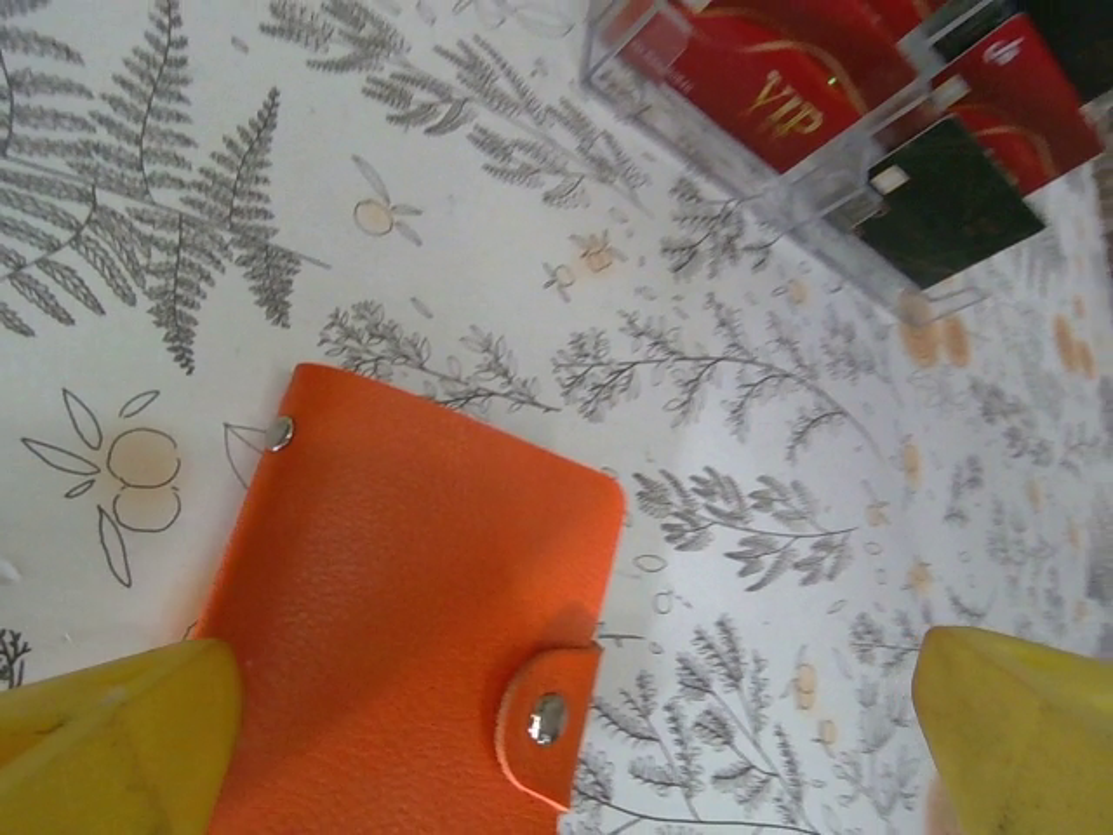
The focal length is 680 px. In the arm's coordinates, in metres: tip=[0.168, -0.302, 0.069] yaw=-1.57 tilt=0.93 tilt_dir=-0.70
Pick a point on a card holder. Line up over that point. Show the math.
Card holder: at (402, 594)
Spot straight below the gripper: (434, 643)
Error right in the image: about -0.006 m
Error up in the image: about 0.009 m
Image right, in the arm's axes = (cos(yaw), sin(yaw)) = (cos(-1.57), sin(-1.57)) = (0.001, -1.000)
Image up, in the arm's axes = (-sin(yaw), cos(yaw)) = (1.000, 0.001)
Move = error right * image right + error up * image up = -0.006 * (0.001, -1.000) + 0.009 * (1.000, 0.001) = (0.009, 0.006) m
New position = tip + move = (0.168, -0.302) + (0.009, 0.006) = (0.177, -0.296) m
Distance to move = sqrt(0.009^2 + 0.006^2) = 0.011 m
Lined up before the move (within 0.02 m)? 0.011 < 0.02, so yes
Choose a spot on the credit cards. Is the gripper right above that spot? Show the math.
Credit cards: at (766, 79)
Spot straight below the gripper: (434, 643)
Error right in the image: about 0.103 m
Error up in the image: about 0.160 m
Image right, in the arm's axes = (cos(yaw), sin(yaw)) = (cos(-1.57), sin(-1.57)) = (0.001, -1.000)
Image up, in the arm's axes = (-sin(yaw), cos(yaw)) = (1.000, 0.001)
Move = error right * image right + error up * image up = 0.103 * (0.001, -1.000) + 0.160 * (1.000, 0.001) = (0.160, -0.103) m
New position = tip + move = (0.168, -0.302) + (0.160, -0.103) = (0.328, -0.405) m
Distance to move = sqrt(0.160^2 + (-0.103)^2) = 0.190 m
Lined up (within 0.02 m)? 0.190 >= 0.02, so no
